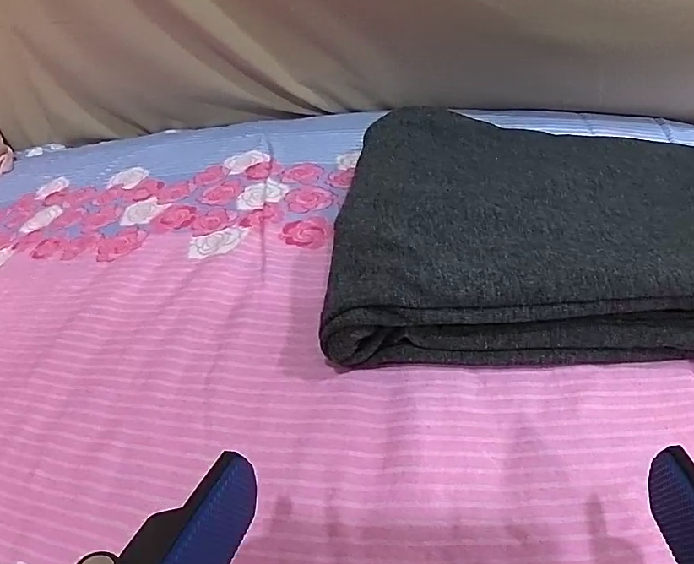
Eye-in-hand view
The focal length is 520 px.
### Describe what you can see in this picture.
A folded dark grey cloth item lies on a pink striped sheet with a band of pink and white roses and a light blue section beyond it. A plain tan or brownish fabric hangs across the back. The two blue and black fingers of a gripper show at the bottom corners.

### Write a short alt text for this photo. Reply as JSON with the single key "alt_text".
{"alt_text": "A gripper's view of folded dark grey fabric on a pink and blue rose-patterned sheet"}

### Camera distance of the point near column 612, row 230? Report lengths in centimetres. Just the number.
21.1

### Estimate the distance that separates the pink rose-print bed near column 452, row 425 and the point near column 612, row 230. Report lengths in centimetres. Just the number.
11.4

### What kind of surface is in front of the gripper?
It is a flat surface, likely a bed, covered with a striped pink and blue sheet that has a band of roses.

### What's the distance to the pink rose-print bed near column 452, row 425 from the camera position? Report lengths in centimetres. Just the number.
17.9

